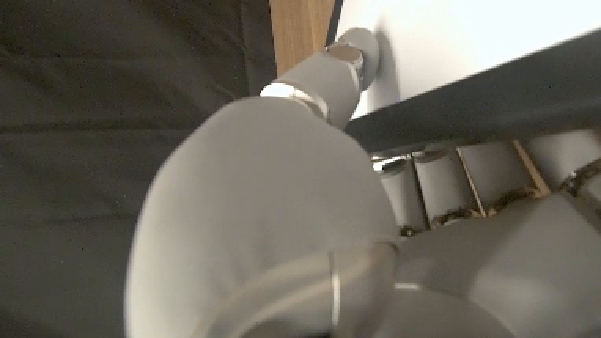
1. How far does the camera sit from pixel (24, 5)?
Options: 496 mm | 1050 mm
496 mm
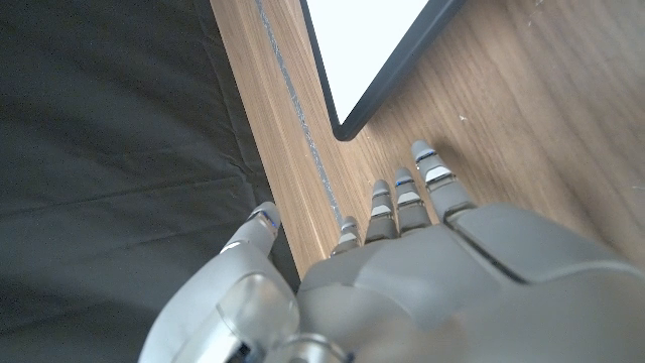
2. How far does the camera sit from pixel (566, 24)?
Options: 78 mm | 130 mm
130 mm
